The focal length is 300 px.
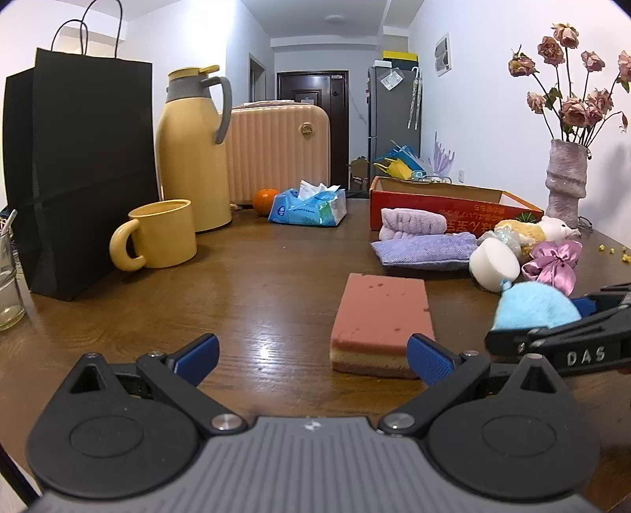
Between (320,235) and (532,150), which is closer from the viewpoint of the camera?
(320,235)

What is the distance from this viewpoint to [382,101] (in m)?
2.74

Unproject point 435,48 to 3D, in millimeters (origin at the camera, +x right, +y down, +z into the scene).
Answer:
(1092, -1941, 1971)

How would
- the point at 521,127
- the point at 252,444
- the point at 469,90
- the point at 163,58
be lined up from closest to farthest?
the point at 252,444, the point at 521,127, the point at 469,90, the point at 163,58

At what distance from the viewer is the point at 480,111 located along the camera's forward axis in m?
1.43

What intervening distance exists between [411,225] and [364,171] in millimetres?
3634

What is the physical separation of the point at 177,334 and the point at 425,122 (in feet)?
10.04

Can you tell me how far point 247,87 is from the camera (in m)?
3.04

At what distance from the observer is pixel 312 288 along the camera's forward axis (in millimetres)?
316

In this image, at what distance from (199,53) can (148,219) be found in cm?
292.7

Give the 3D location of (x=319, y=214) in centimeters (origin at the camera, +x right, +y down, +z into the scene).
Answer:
(1.0, -8.6, 51.8)

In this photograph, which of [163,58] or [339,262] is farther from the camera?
[163,58]

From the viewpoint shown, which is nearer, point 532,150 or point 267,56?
point 532,150

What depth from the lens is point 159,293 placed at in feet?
0.99

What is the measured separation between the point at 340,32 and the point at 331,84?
0.91 metres

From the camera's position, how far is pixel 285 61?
13.058ft

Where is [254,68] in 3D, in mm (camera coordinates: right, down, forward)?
(-799, -2642, 3304)

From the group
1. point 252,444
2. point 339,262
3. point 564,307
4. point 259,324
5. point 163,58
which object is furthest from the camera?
point 163,58

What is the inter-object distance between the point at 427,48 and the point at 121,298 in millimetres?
3170

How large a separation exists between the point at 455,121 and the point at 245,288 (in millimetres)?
2210

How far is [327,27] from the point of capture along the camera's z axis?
326.8 centimetres

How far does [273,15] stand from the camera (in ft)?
9.25

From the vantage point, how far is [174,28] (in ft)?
6.88
